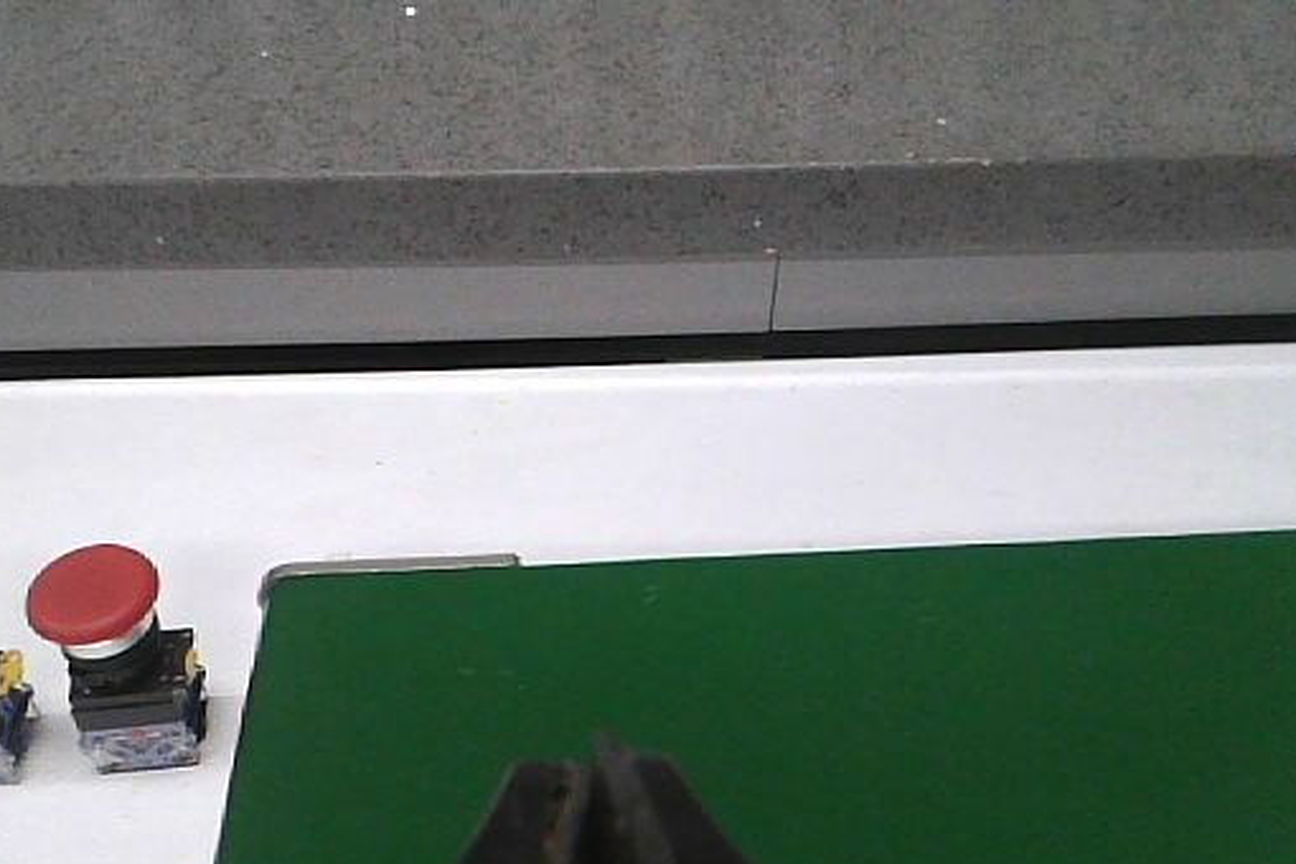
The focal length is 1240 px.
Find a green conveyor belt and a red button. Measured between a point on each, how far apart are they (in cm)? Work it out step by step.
Green conveyor belt: pixel (1068, 781), depth ≈ 32.5 cm
Red button: pixel (90, 595), depth ≈ 37.3 cm
Offset in the image plane ≈ 27.6 cm
Depth offset = 37.3 - 32.5 = 4.8 cm
Total distance = √(offset in the image plane² + depth offset²) = √(27.6² + 4.8²) = 28.0 cm
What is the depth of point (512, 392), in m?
0.549
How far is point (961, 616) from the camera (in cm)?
36.4
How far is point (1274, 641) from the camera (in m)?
0.354
